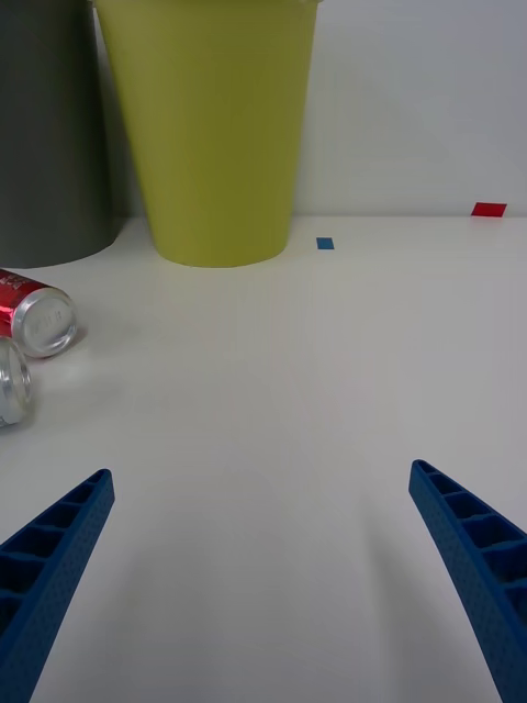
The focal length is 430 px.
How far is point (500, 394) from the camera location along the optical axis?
28.8 cm

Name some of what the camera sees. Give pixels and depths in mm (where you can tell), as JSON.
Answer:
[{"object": "silver can", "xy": [12, 381]}, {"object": "gray bin", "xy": [49, 133], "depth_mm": 387}, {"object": "shiny red can", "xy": [33, 310], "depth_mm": 294}, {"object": "light green bin", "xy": [214, 122], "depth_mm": 364}]

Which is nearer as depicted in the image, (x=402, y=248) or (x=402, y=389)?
(x=402, y=389)

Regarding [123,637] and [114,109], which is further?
[114,109]

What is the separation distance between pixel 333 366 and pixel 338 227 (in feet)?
0.990

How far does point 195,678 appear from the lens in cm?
15.7

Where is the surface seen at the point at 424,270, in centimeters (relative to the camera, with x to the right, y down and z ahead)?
(17.0, -8.6, 45.0)

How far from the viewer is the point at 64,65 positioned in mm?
370

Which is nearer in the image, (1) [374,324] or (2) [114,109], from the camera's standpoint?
(1) [374,324]

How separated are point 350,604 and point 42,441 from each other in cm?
19.0

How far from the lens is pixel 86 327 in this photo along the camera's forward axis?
35.7 centimetres

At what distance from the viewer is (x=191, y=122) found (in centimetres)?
36.3

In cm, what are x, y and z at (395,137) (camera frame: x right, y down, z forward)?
(16.9, -27.1, 54.1)

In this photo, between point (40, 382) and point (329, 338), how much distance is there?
0.215 metres

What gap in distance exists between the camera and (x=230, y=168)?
0.391m

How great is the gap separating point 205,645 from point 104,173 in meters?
0.461

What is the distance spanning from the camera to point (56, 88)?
0.372 meters

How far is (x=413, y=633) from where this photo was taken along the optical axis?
0.169 metres
